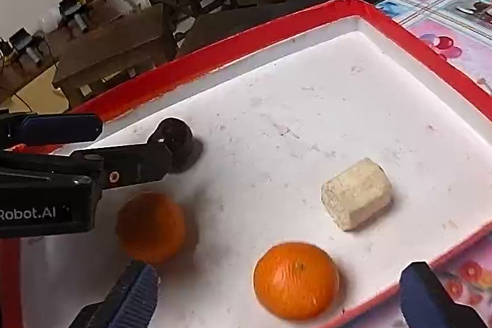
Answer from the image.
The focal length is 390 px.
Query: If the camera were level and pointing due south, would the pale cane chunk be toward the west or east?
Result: west
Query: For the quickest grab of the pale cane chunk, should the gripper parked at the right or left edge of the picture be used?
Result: right
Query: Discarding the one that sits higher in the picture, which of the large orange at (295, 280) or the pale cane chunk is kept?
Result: the large orange
